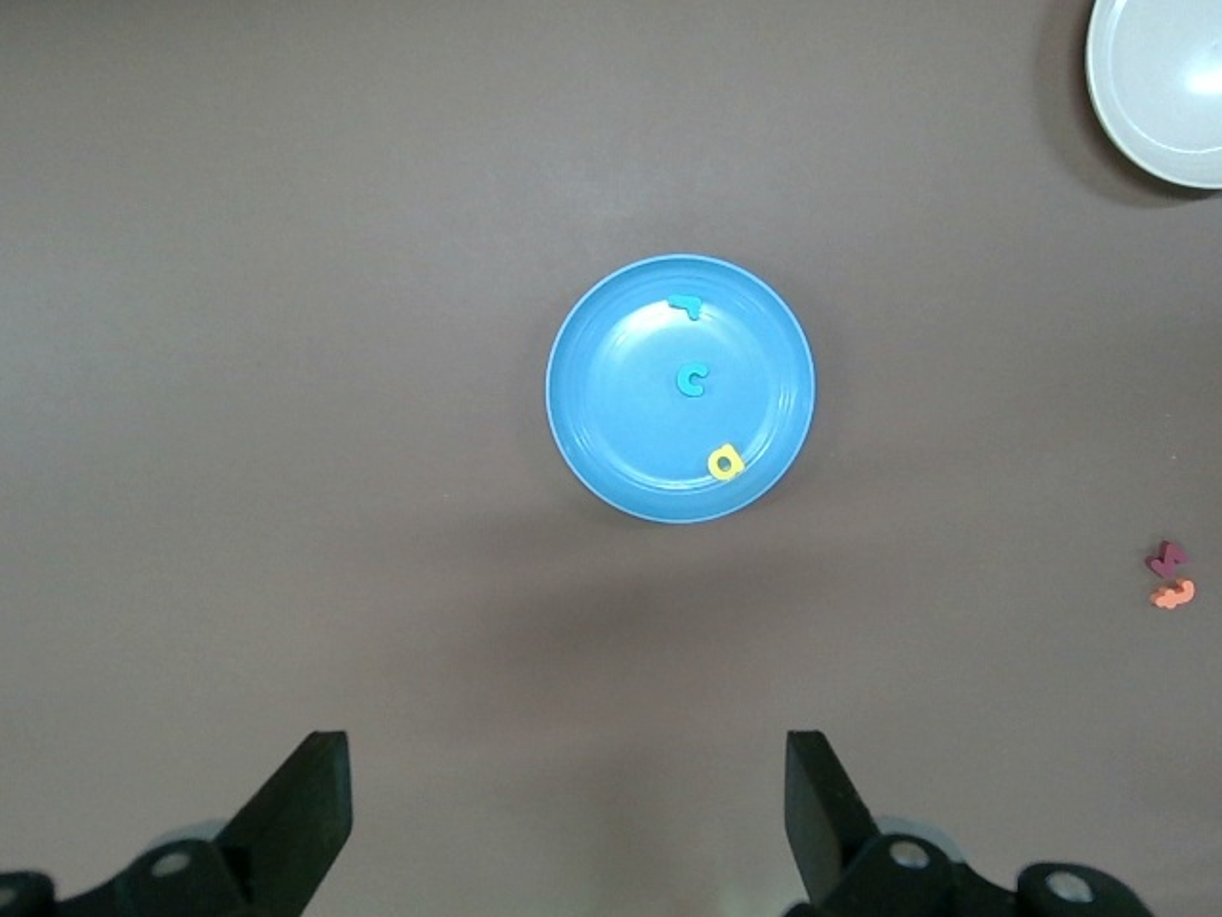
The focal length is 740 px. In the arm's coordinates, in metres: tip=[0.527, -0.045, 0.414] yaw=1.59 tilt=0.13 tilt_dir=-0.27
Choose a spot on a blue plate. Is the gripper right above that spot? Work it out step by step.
Blue plate: at (592, 440)
Going straight down, the gripper lands at: (622, 434)
Offset right in the image ≈ -0.023 m
Offset up in the image ≈ -0.004 m
Image right, in the arm's axes = (cos(yaw), sin(yaw)) = (cos(1.59), sin(1.59)) = (-0.019, 1.000)
Image up, in the arm's axes = (-sin(yaw), cos(yaw)) = (-1.000, -0.019)
Move = offset right × image right + offset up × image up = -0.023 × (-0.019, 1.000) + (-0.004) × (-1.000, -0.019) = (0.004, -0.023) m
Goal = tip + move = (0.527, -0.045) + (0.004, -0.023) = (0.531, -0.068) m
Distance to move = √(0.004² + (-0.023)²) = 0.023 m
Lined up (within 0.02 m)? 0.023 ≥ 0.02, so no
